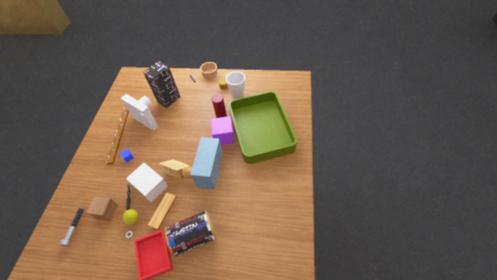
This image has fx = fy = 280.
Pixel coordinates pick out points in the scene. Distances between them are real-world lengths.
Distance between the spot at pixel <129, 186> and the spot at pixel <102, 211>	10.3 centimetres
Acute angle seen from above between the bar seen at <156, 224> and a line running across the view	69°
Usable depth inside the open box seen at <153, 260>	2.0 centimetres
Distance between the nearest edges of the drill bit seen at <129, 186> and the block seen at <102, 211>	2.6 centimetres
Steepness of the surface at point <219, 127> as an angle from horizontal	0°
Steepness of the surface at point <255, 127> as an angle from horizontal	0°
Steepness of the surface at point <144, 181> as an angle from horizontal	0°
